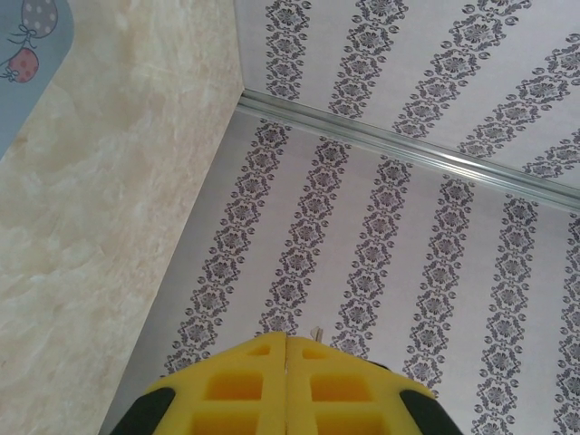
With point [48, 334] as zero, what's the depth of point [358, 31]?
Answer: 217 millimeters
Looking at this photo, what's the depth of point [250, 218]?
Answer: 702 millimeters
How much distance lies between point [250, 218] and point [433, 172], point to point?
Answer: 393 millimeters
How far does point [433, 172] lie from the point of view of this shot?
Answer: 743 millimeters
Which has more distance from the camera: point [36, 128] or point [320, 256]?
Answer: point [320, 256]
How far does the camera sit from point [544, 152]?
Answer: 647 millimeters
Kindly provide the distance between point [544, 152] and point [358, 31].
Answer: 415 millimeters
